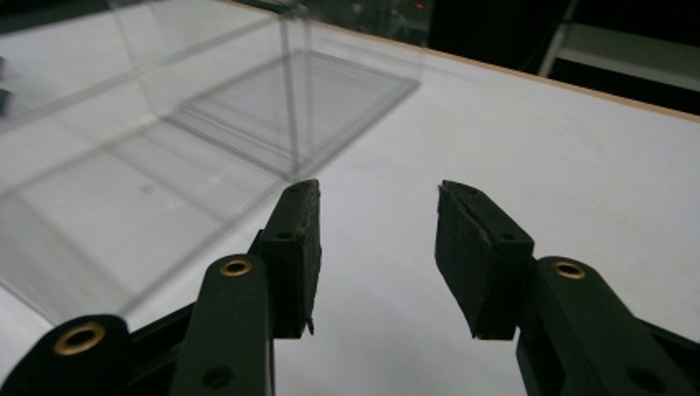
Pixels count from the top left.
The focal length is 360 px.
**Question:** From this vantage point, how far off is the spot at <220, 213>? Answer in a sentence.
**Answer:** The range from the camera to the spot at <220, 213> is 8.7 inches.

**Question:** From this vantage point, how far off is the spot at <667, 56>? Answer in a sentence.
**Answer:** The range from the camera to the spot at <667, 56> is 54.0 inches.

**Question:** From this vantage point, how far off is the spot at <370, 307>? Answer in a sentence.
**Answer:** The range from the camera to the spot at <370, 307> is 7.0 inches.

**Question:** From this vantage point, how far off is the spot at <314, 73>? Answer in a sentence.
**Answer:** The range from the camera to the spot at <314, 73> is 8.4 inches.

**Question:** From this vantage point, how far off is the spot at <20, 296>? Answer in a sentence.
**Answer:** The range from the camera to the spot at <20, 296> is 6.9 inches.

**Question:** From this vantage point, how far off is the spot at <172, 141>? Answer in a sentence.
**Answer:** The range from the camera to the spot at <172, 141> is 10.9 inches.

